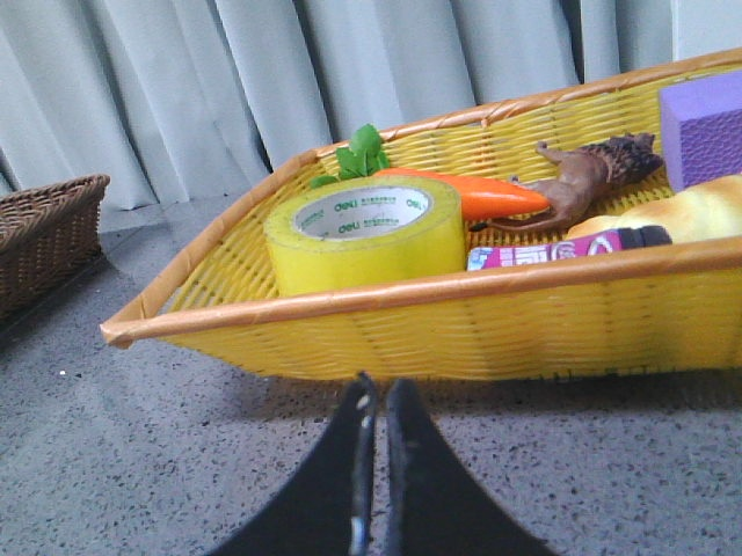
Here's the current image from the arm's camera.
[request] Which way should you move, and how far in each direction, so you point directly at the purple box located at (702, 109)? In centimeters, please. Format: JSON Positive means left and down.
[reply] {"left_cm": -17.7, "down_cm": -4.2}
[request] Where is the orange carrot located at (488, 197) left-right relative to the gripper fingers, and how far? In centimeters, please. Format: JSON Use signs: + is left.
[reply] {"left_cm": -7.4}
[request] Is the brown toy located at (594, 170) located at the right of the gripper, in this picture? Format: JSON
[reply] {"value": true}
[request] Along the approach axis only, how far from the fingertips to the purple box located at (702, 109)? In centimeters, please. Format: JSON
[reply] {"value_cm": 21.6}
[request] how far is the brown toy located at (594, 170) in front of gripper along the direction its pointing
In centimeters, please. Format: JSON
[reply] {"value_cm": 25.9}
